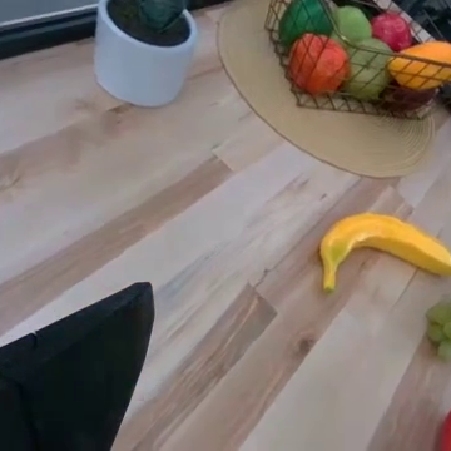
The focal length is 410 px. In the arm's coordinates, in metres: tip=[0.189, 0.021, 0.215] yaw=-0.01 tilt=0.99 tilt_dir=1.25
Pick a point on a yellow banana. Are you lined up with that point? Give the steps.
Yellow banana: at (380, 232)
Spot straight below the gripper: (143, 417)
Offset right in the image ~ 0.210 m
Offset up in the image ~ 0.190 m
Image right, in the arm's axes = (cos(yaw), sin(yaw)) = (cos(-0.01), sin(-0.01)) = (1.000, -0.010)
Image up, in the arm's axes = (-sin(yaw), cos(yaw)) = (0.010, 1.000)
Move = offset right * image right + offset up * image up = 0.210 * (1.000, -0.010) + 0.190 * (0.010, 1.000) = (0.212, 0.188) m
New position = tip + move = (0.189, 0.021) + (0.212, 0.188) = (0.401, 0.209) m
Length of the move = sqrt(0.212**2 + 0.188**2) = 0.283 m
Lined up (within 0.02 m)? 0.283 >= 0.02, so no
